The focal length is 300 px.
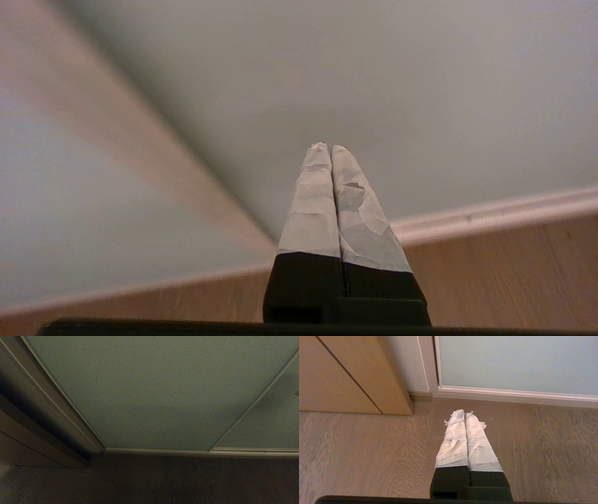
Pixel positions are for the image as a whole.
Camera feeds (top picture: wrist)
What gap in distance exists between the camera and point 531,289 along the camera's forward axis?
0.75 m

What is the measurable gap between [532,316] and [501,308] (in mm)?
72

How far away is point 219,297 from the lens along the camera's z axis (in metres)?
0.76

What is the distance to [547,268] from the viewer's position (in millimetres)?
768

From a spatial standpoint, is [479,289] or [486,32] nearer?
[486,32]

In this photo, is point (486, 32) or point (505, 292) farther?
point (505, 292)

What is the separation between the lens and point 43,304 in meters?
0.74

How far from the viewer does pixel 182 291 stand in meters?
0.76

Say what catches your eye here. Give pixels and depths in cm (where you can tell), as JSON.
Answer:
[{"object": "floor", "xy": [513, 270], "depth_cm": 76.9}, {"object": "blurred frame strip", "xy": [140, 139]}, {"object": "grey-green door", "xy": [374, 84]}]

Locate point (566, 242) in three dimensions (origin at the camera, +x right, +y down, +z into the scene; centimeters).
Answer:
(70.2, 19.4, 79.4)

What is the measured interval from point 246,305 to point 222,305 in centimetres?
6.3

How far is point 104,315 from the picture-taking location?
752 millimetres

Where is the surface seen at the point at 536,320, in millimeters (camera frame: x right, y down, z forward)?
(565, 364, 720)

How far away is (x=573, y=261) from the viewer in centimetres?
77.3

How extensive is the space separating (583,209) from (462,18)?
2.939 feet

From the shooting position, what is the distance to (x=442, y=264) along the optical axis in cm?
78.1

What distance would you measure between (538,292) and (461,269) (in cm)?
18.4
